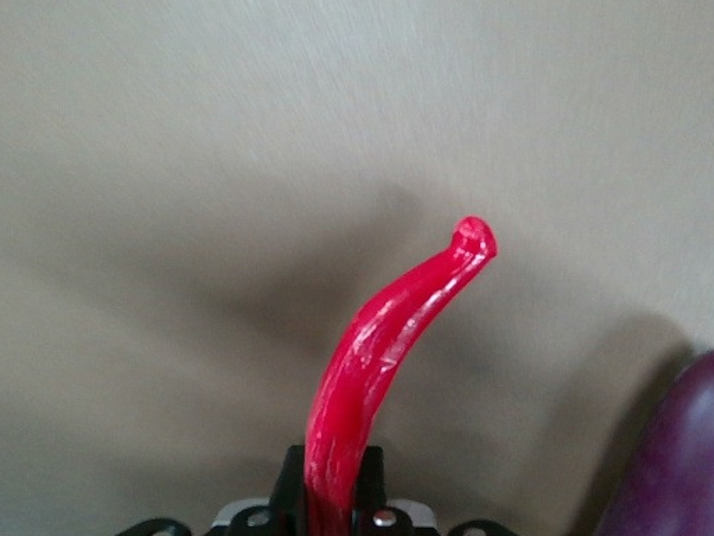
- Measure how far point [686, 419] and point [75, 318] are from each other. (in cm)
= 17.4
- How far does the camera sit from point [144, 89] in cm?
= 14.4
- Checking: how far is point [75, 318] from my camera right now in cm?
= 15.7
- What distance separates point [635, 532] from point [181, 235] in cm?
= 15.2
- Where along the depth axis is point [635, 532], counting from the camera in cm?
= 14.8
